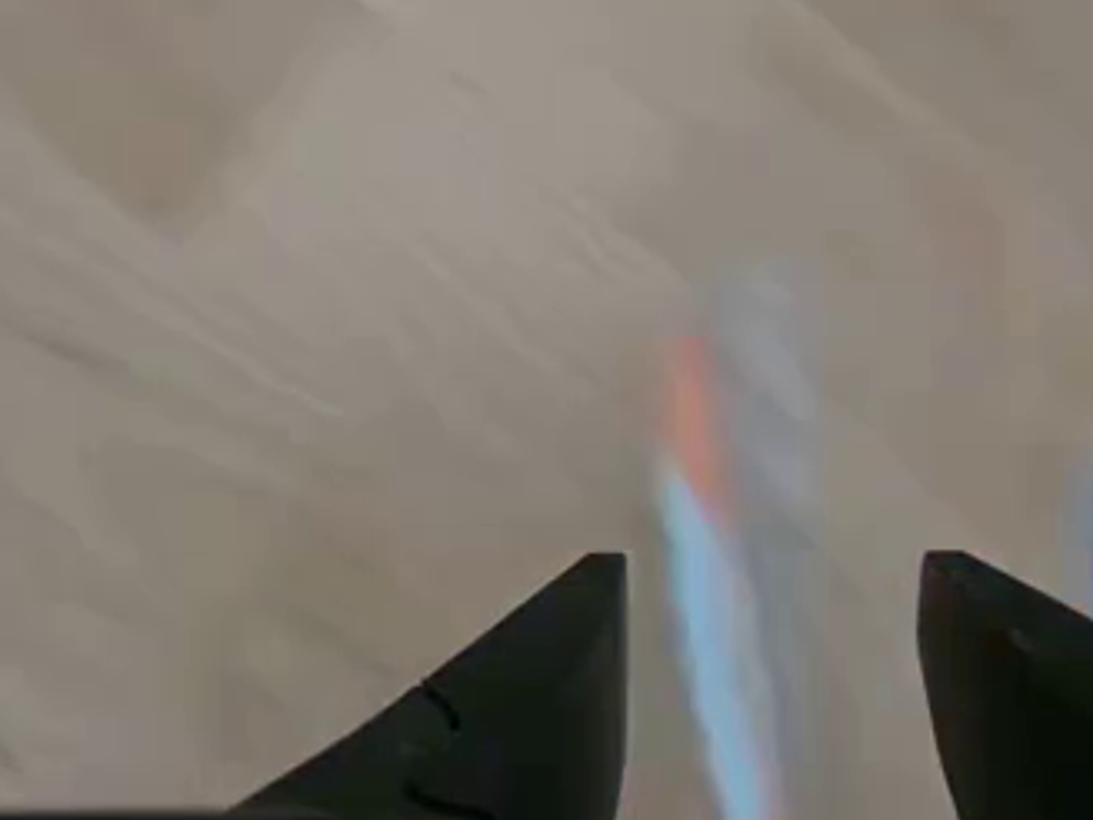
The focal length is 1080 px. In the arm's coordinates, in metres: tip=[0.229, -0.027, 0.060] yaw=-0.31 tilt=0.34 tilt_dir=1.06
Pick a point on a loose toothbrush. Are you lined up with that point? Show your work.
Loose toothbrush: at (714, 588)
Where the gripper would land: (701, 510)
Gap right in the picture ≈ 0.002 m
Gap up in the picture ≈ -0.013 m
Picture right, in the arm's axes = (cos(yaw), sin(yaw)) = (cos(-0.31), sin(-0.31)) = (0.952, -0.305)
Picture up, in the arm's axes = (-sin(yaw), cos(yaw)) = (0.305, 0.952)
Move = gap right × picture right + gap up × picture up = 0.002 × (0.952, -0.305) + (-0.013) × (0.305, 0.952) = (-0.002, -0.013) m
New position = tip + move = (0.229, -0.027) + (-0.002, -0.013) = (0.227, -0.040) m
Length of the move = √((-0.002)² + (-0.013)²) = 0.013 m
Lined up (within 0.02 m)? 0.013 < 0.02, so yes
